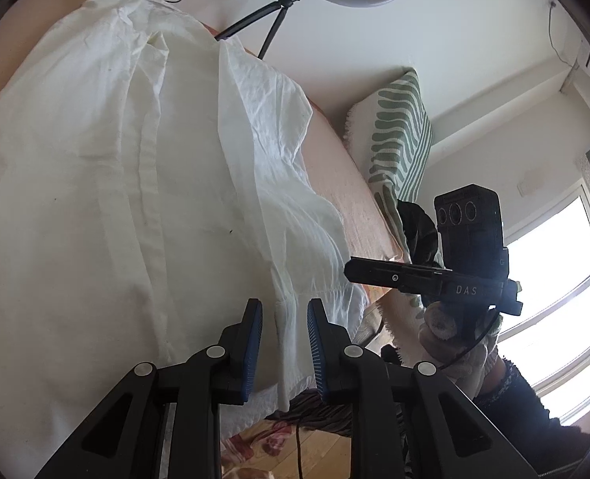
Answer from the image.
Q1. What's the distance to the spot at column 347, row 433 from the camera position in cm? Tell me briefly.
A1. Estimated at 27.5 cm.

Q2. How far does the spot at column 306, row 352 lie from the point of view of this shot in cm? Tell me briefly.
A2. Approximately 15.4 cm.

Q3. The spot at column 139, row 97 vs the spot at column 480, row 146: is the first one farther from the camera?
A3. nope

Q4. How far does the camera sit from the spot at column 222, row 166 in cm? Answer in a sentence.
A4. It's 17.5 cm away.

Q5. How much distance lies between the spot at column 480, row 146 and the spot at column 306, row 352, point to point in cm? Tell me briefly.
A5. Close to 172.9 cm.

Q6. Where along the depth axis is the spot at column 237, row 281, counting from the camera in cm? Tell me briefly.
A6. 13.9 cm, roughly.

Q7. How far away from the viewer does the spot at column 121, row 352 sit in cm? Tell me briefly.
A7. Maybe 7.0 cm.

